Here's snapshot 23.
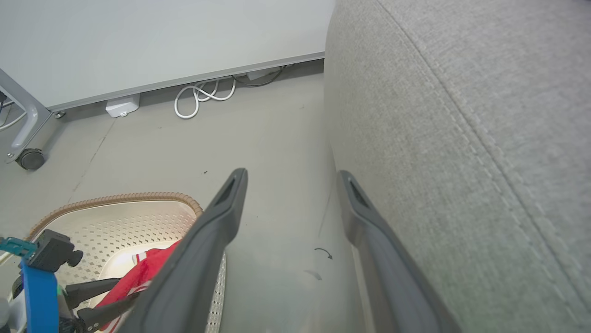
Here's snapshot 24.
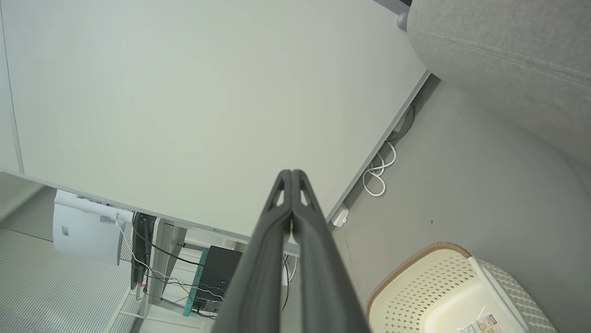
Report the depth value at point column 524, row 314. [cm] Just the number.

27.3

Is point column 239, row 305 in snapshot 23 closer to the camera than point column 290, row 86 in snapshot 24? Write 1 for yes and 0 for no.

1

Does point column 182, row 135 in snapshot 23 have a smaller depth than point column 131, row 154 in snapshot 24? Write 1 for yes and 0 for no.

1

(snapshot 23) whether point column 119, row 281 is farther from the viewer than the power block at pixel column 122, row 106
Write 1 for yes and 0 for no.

0

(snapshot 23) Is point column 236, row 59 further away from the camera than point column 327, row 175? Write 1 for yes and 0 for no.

1

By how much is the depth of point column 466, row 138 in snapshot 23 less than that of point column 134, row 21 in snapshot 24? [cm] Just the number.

45.2

